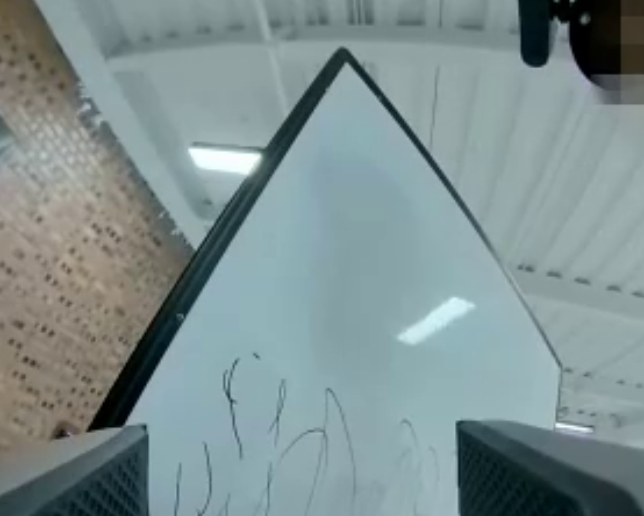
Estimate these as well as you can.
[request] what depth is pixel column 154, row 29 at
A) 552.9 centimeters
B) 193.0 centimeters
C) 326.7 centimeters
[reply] B)
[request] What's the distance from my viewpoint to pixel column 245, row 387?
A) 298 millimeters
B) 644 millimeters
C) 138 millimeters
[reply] A)
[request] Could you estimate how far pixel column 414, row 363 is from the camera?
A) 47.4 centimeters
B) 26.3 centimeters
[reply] A)
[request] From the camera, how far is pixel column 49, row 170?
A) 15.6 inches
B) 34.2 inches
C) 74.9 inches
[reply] C)
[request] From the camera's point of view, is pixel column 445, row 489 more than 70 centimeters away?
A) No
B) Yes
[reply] A)
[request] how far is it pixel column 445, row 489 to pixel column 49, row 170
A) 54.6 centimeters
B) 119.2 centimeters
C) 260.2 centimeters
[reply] C)
